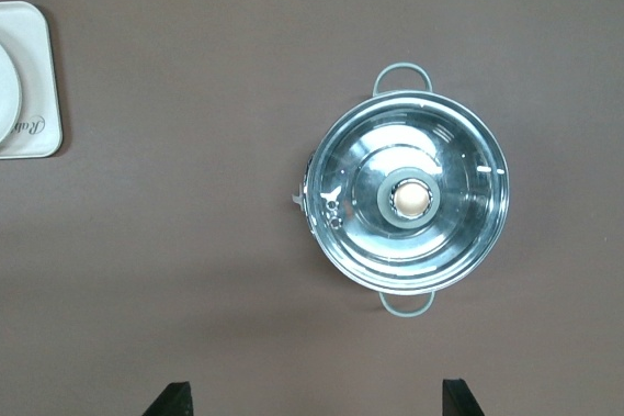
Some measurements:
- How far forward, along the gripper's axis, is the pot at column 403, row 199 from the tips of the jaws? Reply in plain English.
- The forward offset of the pot at column 403, row 199 from the gripper's fingertips along the tool axis is 30.1 cm.
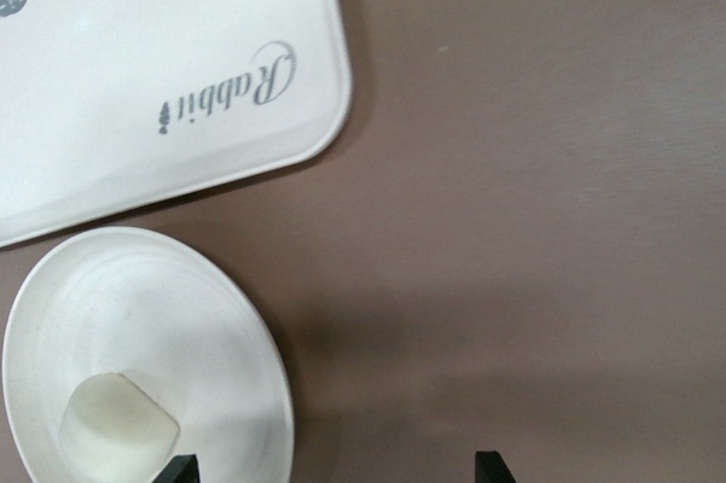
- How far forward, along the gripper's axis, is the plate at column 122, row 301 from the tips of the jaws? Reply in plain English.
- The forward offset of the plate at column 122, row 301 from the gripper's fingertips along the tool axis is 11.5 cm.
